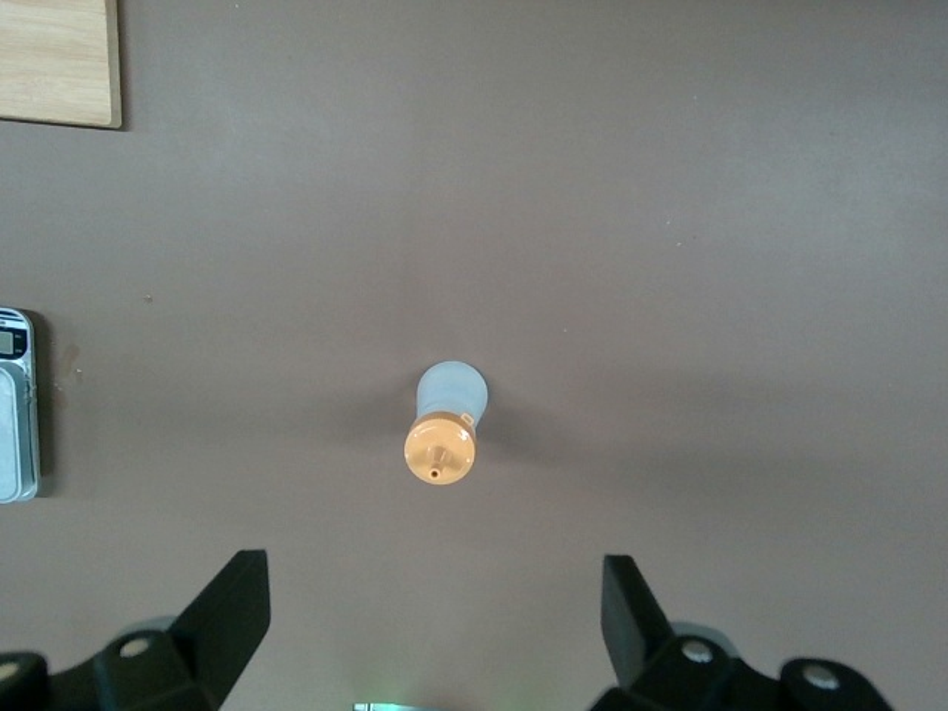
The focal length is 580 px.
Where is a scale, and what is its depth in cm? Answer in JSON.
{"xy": [18, 356], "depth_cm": 55.9}
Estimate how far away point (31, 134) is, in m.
0.532
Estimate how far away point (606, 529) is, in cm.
61.2
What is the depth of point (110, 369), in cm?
58.3
